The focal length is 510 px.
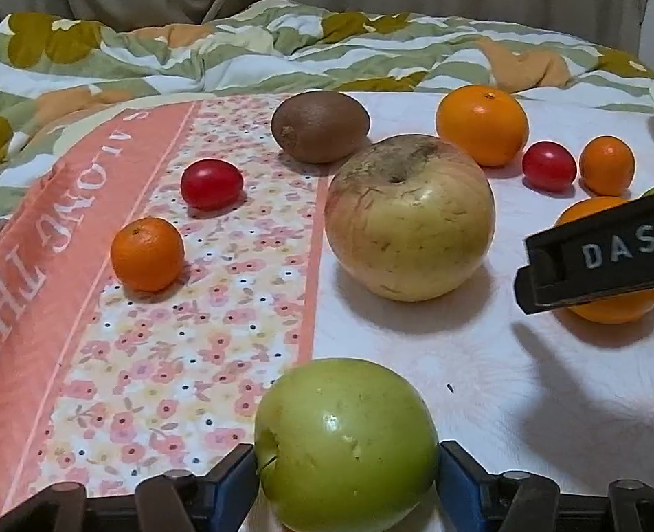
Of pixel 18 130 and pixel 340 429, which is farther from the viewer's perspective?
pixel 18 130

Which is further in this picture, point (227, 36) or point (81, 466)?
point (227, 36)

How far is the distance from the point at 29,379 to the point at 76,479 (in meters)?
0.061

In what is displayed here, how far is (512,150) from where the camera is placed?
29.4cm

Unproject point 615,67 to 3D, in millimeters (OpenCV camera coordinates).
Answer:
(646, -480, 985)

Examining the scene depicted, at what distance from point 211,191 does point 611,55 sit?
3.866 feet

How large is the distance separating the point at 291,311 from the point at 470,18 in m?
1.465

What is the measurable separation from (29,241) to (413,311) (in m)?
0.207

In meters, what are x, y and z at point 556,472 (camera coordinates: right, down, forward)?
(0.080, 0.070, 0.156)

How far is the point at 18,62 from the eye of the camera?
925 millimetres

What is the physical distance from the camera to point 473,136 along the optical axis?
29.1 centimetres

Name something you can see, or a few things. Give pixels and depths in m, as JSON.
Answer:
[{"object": "pink floral cloth", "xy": [5, 341], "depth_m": 0.208}, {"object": "green apple", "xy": [345, 447], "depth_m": 0.121}]

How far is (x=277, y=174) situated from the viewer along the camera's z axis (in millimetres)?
311

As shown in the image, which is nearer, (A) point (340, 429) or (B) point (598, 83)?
(A) point (340, 429)

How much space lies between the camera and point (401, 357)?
201 mm

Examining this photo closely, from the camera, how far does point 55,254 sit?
0.880ft

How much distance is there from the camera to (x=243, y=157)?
0.331 meters

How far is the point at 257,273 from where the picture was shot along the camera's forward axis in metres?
0.244
